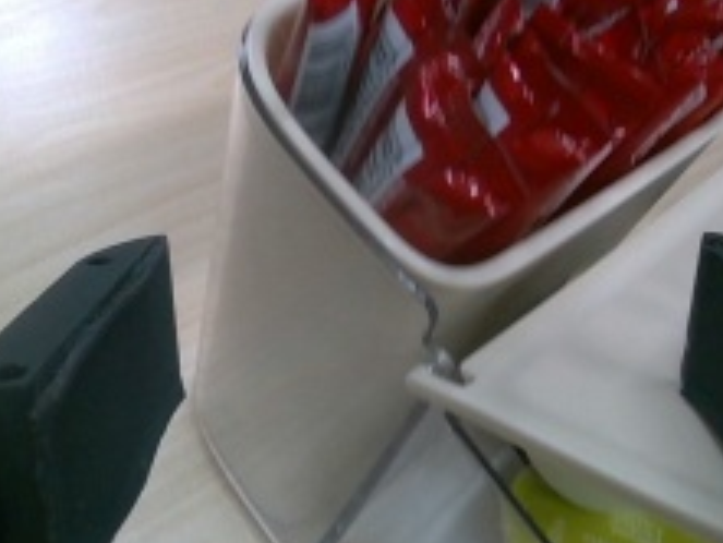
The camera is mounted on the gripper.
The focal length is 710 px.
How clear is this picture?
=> The picture is rather soft and low in detail, with a bright glare at the top left.
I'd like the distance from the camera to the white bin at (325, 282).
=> roughly 126 millimeters
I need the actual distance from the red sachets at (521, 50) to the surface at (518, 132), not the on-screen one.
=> roughly 15 millimeters
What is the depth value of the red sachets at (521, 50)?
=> roughly 119 millimeters
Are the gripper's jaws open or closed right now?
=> The gripper is open, with a wide gap between its two dark jaws.
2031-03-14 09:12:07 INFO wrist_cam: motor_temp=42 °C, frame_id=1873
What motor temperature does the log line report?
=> 42 °C
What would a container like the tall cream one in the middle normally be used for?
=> It is normally used for holding and organising small items.
